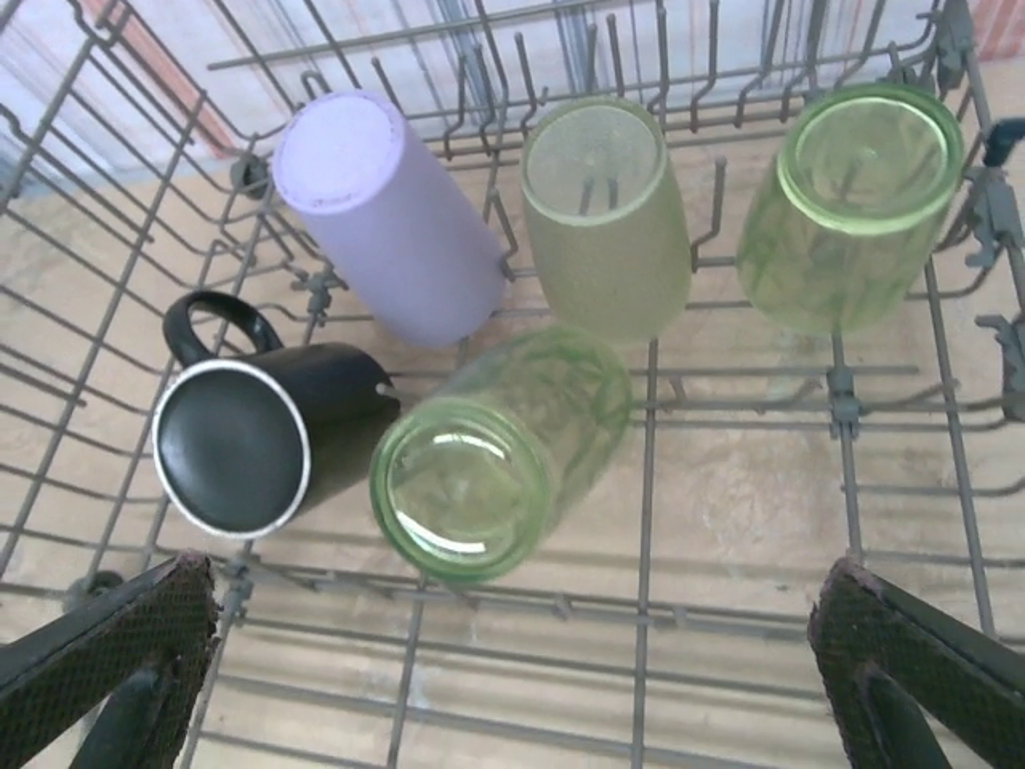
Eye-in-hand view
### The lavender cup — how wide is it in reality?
approximately 0.068 m

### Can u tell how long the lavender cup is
approximately 0.144 m

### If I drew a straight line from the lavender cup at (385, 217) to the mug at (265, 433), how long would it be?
approximately 0.105 m

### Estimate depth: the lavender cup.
approximately 0.263 m

